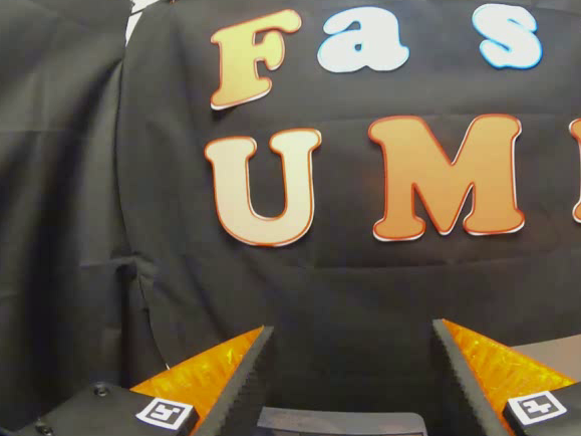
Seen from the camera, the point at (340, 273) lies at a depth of 78.3 centimeters.
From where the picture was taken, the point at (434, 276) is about 70.5 centimeters away.
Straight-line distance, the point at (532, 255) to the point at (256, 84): 90.4 centimeters.
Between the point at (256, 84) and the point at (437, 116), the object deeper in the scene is the point at (256, 84).
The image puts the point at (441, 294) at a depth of 70.2 centimeters.
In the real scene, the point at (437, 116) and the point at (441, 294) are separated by 49.7 centimeters, point to point.
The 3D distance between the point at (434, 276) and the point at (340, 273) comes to 22.7 centimeters.
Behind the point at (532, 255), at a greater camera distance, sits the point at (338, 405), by 18.1 centimeters.
